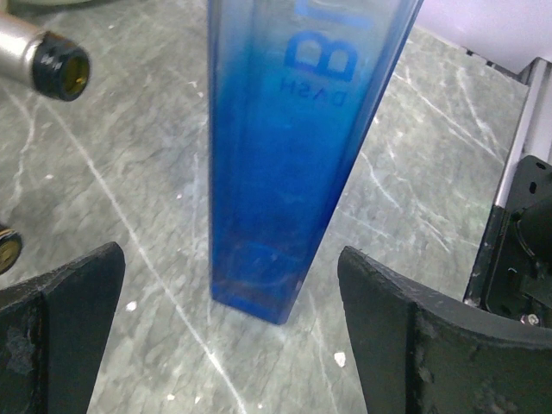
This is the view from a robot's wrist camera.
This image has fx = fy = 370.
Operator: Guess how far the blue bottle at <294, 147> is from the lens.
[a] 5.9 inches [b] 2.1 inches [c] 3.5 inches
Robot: a
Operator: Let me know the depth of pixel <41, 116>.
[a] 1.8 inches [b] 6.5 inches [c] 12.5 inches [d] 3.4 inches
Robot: c
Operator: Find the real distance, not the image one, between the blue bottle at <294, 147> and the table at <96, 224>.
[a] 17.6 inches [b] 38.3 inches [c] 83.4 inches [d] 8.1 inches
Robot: d
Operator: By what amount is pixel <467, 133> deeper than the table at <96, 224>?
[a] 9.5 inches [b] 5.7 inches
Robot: b
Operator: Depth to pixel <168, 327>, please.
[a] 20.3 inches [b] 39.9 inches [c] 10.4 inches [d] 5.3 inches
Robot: c
